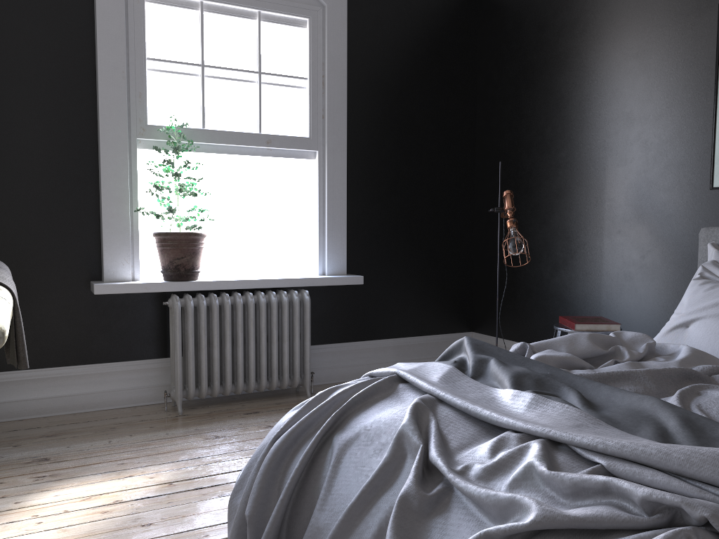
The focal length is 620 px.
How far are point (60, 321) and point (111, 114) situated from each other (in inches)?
56.9

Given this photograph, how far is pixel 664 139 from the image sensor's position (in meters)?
4.03

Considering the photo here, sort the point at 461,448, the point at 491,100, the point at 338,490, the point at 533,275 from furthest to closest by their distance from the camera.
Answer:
the point at 491,100
the point at 533,275
the point at 338,490
the point at 461,448

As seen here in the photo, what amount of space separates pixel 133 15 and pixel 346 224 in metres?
2.13

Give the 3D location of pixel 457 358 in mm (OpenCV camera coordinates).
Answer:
(404, 315, 2568)

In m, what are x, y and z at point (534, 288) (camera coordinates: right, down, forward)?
(1.44, 0.05, 5.13)

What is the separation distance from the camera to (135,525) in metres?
2.67

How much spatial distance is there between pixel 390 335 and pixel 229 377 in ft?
5.24

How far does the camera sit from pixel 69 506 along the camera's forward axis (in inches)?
112

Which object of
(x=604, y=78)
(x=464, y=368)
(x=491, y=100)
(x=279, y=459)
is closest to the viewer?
(x=279, y=459)

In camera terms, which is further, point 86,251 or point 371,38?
point 371,38

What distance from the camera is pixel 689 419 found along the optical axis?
1.74 meters

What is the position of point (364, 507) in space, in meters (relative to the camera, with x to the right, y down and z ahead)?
(0.02, 0.66, 1.84)

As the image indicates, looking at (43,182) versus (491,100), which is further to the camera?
(491,100)

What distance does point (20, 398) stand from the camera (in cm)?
416

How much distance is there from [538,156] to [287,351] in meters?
2.54

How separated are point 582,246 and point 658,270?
67cm

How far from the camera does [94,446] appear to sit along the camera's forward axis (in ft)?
12.0

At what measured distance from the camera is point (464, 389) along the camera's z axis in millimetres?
2217

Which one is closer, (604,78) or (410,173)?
(604,78)

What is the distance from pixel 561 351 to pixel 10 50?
3.84m

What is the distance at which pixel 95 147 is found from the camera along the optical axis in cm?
429

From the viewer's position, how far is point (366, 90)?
17.0ft
